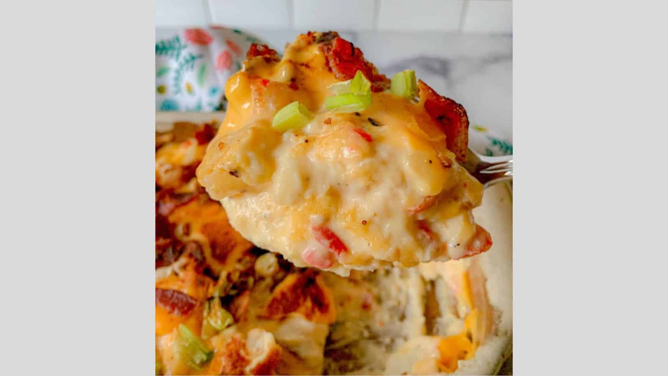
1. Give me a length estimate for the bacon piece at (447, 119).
2.9 cm
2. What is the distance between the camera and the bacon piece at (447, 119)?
21.0 cm
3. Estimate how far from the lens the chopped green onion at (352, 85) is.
19.4 cm
